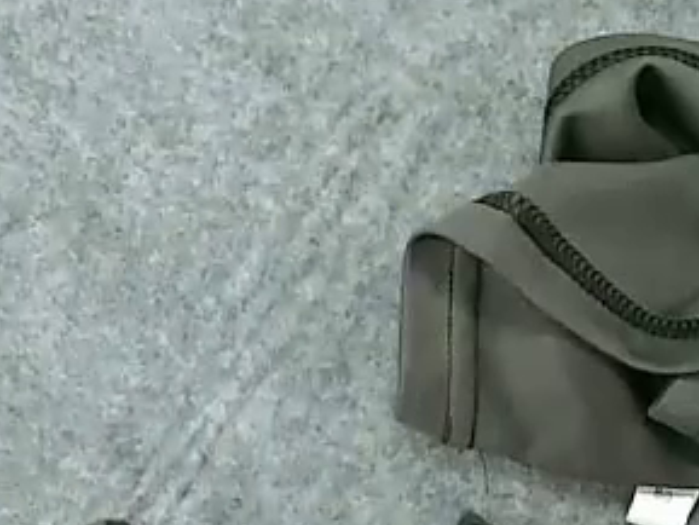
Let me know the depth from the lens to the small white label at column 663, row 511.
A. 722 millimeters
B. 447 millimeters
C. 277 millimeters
C

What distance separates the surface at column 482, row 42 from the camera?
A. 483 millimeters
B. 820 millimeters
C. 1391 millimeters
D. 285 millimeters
D

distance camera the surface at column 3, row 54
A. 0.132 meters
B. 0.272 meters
B

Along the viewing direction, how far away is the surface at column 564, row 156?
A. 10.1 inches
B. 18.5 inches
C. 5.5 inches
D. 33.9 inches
A

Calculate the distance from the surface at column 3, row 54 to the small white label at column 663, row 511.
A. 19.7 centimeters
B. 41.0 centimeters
A

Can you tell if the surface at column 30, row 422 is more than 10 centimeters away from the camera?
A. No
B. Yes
B

